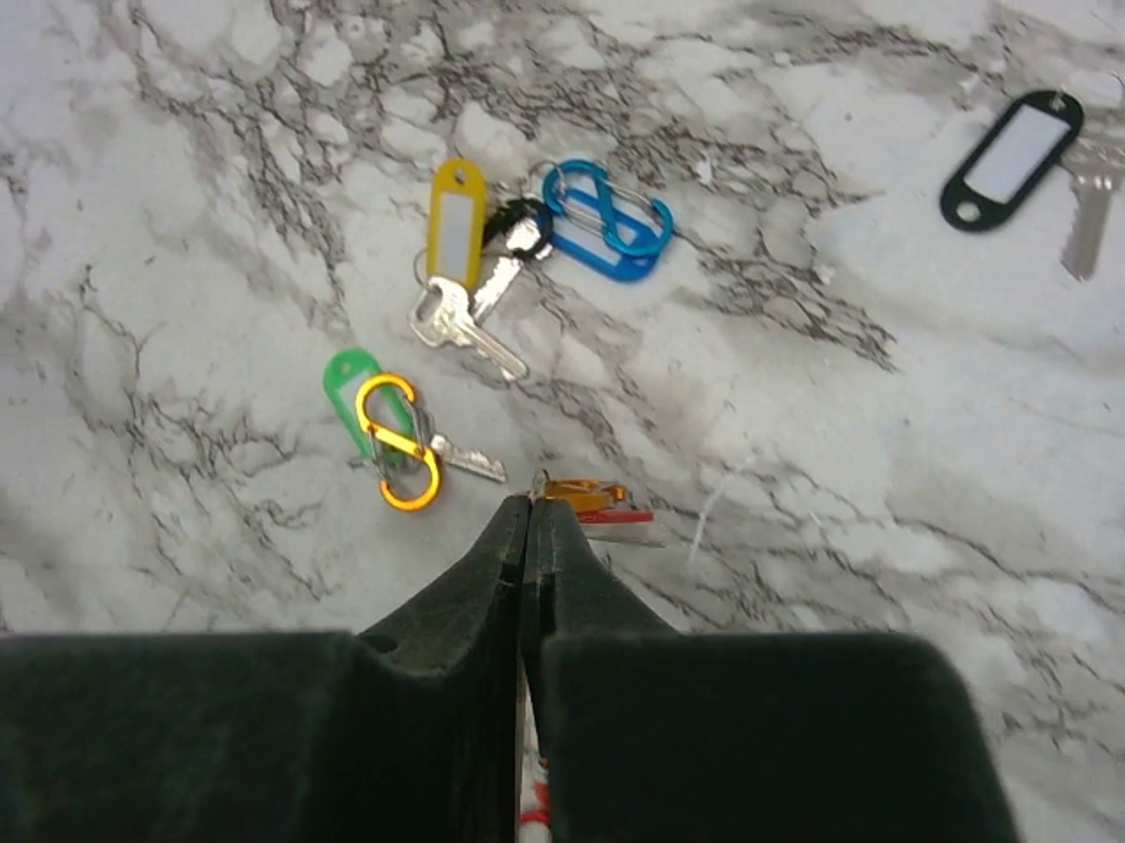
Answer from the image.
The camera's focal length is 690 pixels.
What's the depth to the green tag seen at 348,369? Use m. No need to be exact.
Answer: 0.26 metres
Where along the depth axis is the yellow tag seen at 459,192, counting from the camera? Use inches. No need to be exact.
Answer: 10 inches
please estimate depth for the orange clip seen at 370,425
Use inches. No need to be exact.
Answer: 10 inches
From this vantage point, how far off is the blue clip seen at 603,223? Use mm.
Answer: 240 millimetres
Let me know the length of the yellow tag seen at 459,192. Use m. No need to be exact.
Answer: 0.04 metres
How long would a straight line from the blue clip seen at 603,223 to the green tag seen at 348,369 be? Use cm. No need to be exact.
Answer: 11 centimetres
